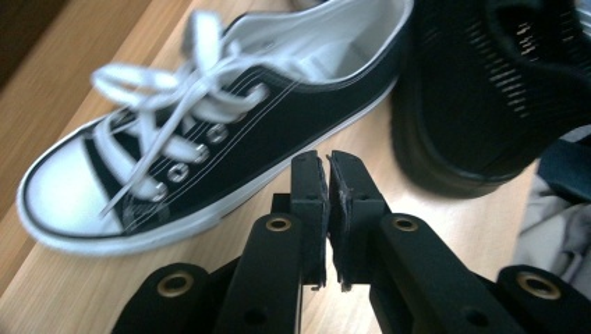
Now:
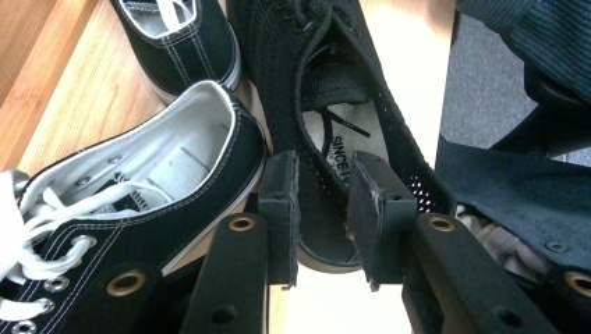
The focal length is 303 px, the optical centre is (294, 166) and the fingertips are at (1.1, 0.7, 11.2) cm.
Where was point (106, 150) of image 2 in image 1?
[275, 26]
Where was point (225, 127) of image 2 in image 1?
[357, 50]
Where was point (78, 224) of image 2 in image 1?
[262, 72]
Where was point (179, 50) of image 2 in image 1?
out of view
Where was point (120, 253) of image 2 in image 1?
[272, 122]
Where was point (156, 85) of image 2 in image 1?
out of view
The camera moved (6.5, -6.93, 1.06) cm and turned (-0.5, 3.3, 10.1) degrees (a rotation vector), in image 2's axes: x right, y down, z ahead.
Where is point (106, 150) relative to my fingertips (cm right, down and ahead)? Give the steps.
Match in image 1: (275, 26)
Lens distortion: small
Corrected for the turn = (275, 26) rotated by (0.5, -3.3, -10.1) degrees = (233, 29)
Parallax in x = 233 - 106 = 127 px
Pixels from centre = 233 - 294 = -61 px
Depth = (focal length * move right - pixels from centre * move ahead) / parallax = (303 * 6.5 - (-61) * 1.06) / 127 = (1969.5 - (-64.66)) / 127 = 2034.16 / 127 = 16.0 cm
Right of the camera = (x - centre x) * depth / focal length = (106 - 294) * 16.0 / 303 = -9.9 cm
Down from the camera = (y - centre y) * depth / focal length = (150 - 166) * 16.0 / 303 = -0.8 cm
From the fingertips = (right, down, depth) - fingertips = (-9.9, -0.8, 16.0) - (1.1, 0.7, 11.2) = (-11.0, -1.5, 4.8) cm
Would the fingertips close on that exact spot? no
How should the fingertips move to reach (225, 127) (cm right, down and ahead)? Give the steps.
Match in image 1: (357, 50)
Lens distortion: small
Corrected for the turn = (357, 50) rotated by (0.5, -3.3, -10.1) degrees = (318, 40)
Parallax in x = 318 - 225 = 93 px
Pixels from centre = 318 - 294 = 24 px
Depth = (focal length * move right - pixels from centre * move ahead) / parallax = (303 * 6.5 - 24 * 1.06) / 93 = (1969.5 - 25.44) / 93 = 1944.06 / 93 = 20.9 cm
Right of the camera = (x - centre x) * depth / focal length = (225 - 294) * 20.9 / 303 = -4.8 cm
Down from the camera = (y - centre y) * depth / focal length = (127 - 166) * 20.9 / 303 = -2.7 cm
From the fingertips = (right, down, depth) - fingertips = (-4.8, -2.7, 20.9) - (1.1, 0.7, 11.2) = (-5.9, -3.4, 9.7) cm
Would the fingertips close on that exact spot? no
